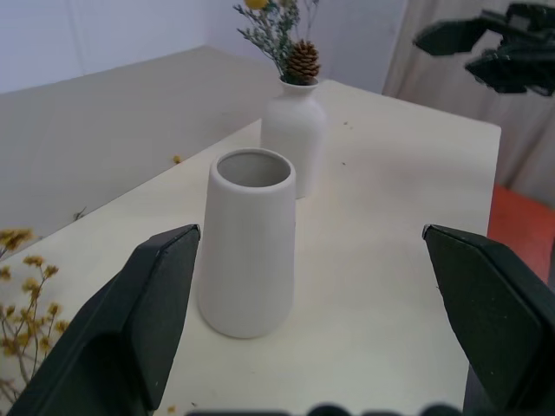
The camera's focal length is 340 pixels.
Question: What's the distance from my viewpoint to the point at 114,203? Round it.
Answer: 39 cm

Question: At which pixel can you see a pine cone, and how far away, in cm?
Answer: 302,63, 35 cm

